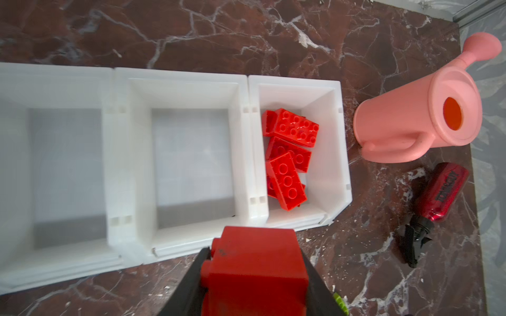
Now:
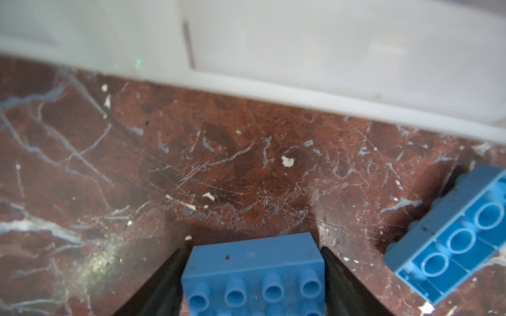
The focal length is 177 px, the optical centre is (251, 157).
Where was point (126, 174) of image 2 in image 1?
[130, 292]
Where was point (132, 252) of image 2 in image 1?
out of view
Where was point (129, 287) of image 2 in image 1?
out of view
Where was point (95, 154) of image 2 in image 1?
[116, 289]
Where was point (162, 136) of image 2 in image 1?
[144, 270]
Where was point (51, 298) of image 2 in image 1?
out of view
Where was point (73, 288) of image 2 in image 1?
out of view
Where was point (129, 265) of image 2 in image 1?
out of view
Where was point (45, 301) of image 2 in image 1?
out of view
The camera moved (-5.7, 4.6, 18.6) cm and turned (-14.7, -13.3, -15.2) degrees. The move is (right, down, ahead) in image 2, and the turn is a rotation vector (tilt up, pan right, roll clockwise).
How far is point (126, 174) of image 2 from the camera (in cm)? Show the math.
Match in image 1: (130, 292)
Lens distortion: small, but non-square pixels can throw off triangulation
Depth: about 8.6 cm
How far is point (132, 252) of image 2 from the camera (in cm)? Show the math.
Match in image 1: out of view, so can't triangulate
Depth: about 9.6 cm
